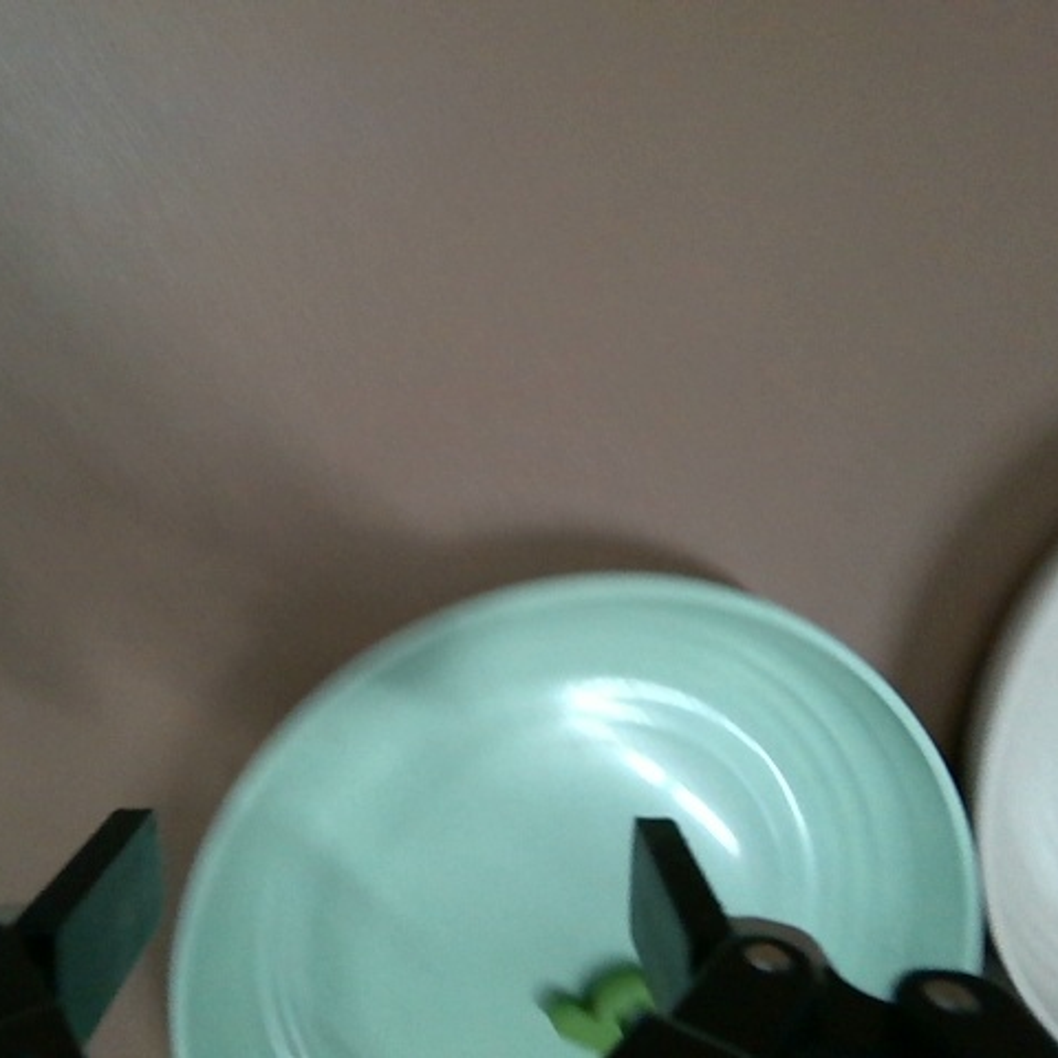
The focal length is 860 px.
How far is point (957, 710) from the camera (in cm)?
24.4
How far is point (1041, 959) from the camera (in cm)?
24.5
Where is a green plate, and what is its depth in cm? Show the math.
Position in the image: (411, 871)
Opposite edges: (189, 891), (930, 744)
Span in the image = sqrt((930 - 189)**2 + (891 - 744)**2) = 755 px
Physical span ~ 18.3 cm
Depth = focal length * physical span / span in the image = 860 * 18.3 / 755 = 20.8 cm
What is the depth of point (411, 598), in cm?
21.5
